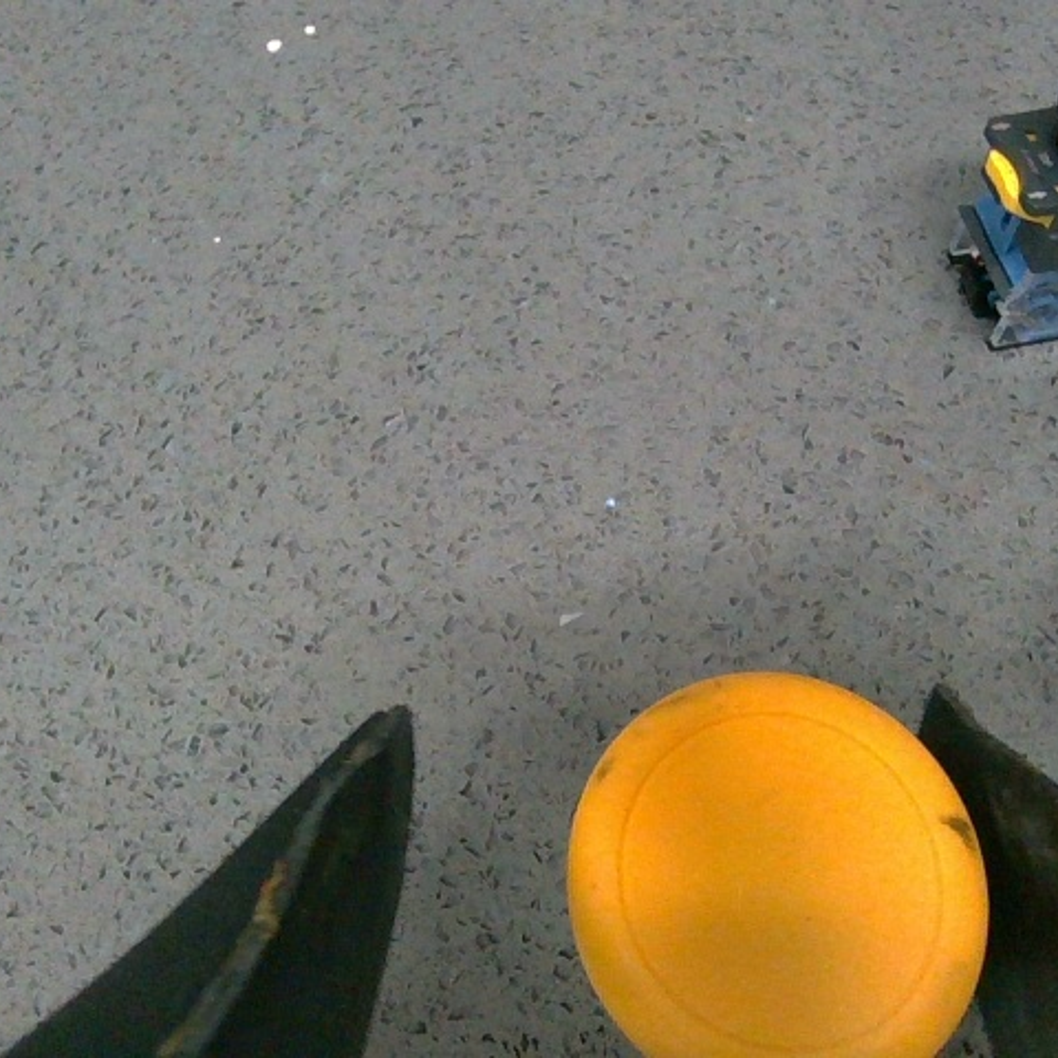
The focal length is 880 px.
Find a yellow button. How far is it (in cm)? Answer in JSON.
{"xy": [779, 887], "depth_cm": 7.6}
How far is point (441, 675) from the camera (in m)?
0.169
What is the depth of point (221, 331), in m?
0.212
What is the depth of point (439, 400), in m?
0.197
